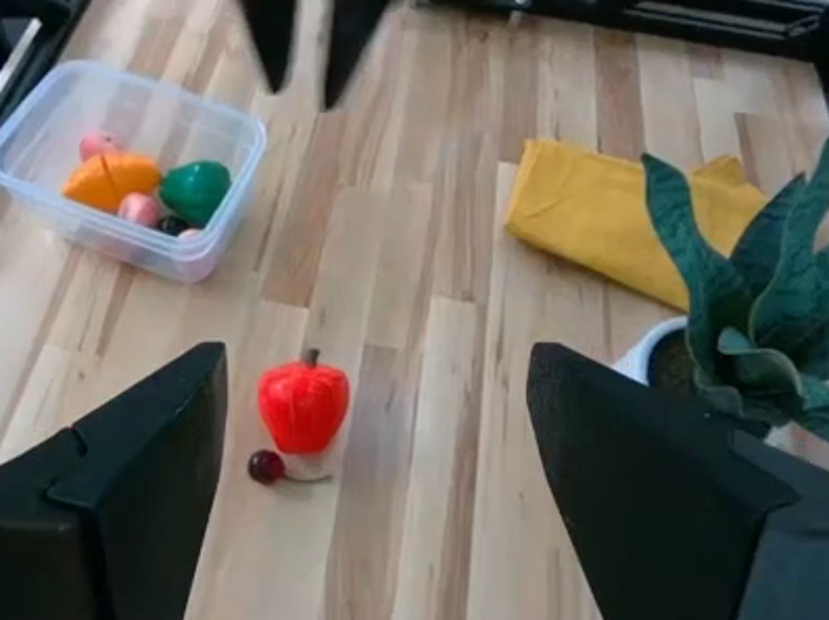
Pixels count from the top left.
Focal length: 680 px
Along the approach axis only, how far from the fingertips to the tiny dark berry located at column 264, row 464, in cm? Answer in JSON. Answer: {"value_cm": 26.0}
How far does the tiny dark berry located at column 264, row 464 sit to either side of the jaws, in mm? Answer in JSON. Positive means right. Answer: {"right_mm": -53}
